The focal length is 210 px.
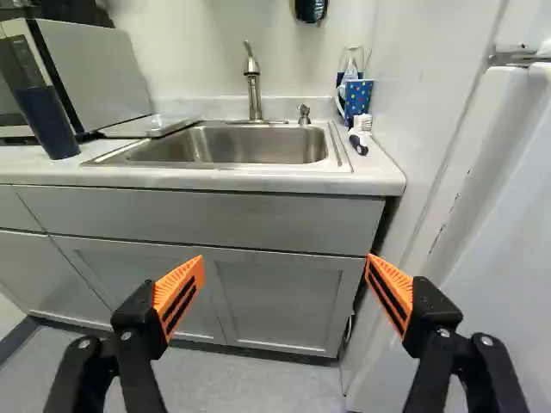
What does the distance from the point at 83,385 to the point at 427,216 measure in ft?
1.254

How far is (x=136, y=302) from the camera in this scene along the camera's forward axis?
11.5 cm

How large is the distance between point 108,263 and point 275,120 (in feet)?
2.465

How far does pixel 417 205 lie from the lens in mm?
338

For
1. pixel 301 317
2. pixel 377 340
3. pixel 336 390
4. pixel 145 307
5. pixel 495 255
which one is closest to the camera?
pixel 145 307

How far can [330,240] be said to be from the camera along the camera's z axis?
1.572ft

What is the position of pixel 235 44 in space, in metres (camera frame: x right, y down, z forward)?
(-0.189, -0.675, 0.793)

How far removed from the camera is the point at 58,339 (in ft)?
2.977

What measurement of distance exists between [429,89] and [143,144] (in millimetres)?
724

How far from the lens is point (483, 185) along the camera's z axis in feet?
0.731

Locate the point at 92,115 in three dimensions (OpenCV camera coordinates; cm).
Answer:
(-62.1, -32.9, 65.3)

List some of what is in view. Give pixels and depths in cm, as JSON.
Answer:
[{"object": "blue dotted cup", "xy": [358, 99], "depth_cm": 67.2}, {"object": "faucet", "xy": [254, 90], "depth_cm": 74.1}, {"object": "small pump", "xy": [303, 114], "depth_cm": 79.3}, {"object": "tall dark tumbler", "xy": [50, 121], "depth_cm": 48.3}, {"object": "sink", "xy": [325, 164], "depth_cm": 44.5}, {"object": "brush", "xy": [362, 129], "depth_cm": 63.6}]

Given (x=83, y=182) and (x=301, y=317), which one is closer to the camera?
(x=83, y=182)

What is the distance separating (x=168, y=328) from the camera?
0.127 metres

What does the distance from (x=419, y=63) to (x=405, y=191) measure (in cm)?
22.7

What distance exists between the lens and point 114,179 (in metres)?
0.459

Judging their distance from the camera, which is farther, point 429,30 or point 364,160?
point 364,160

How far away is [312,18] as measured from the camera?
0.660 metres
